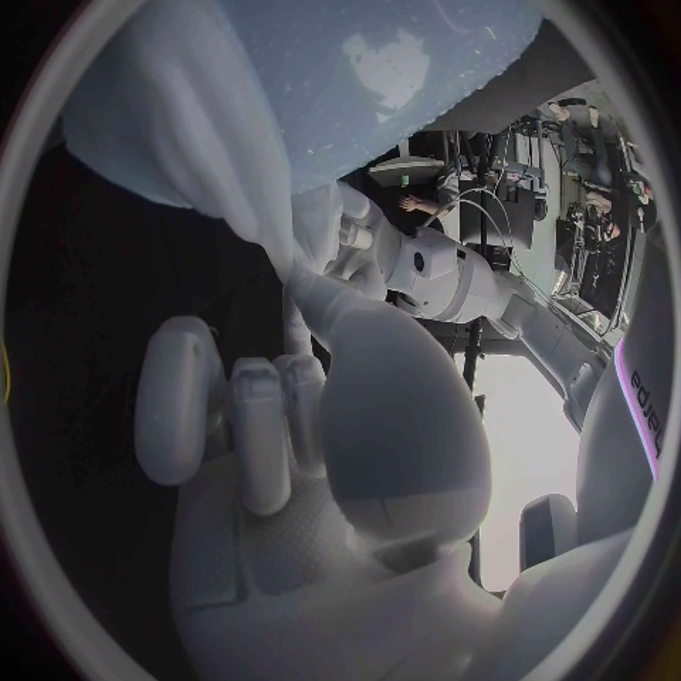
[request] the depth at the surface at 475,359?
1. 55 centimetres 2. 117 centimetres
[reply] 1. 55 centimetres
[request] How far back from the lens is the surface at 468,378?
1. 54 centimetres 2. 367 centimetres 3. 103 centimetres 4. 194 centimetres
[reply] 1. 54 centimetres
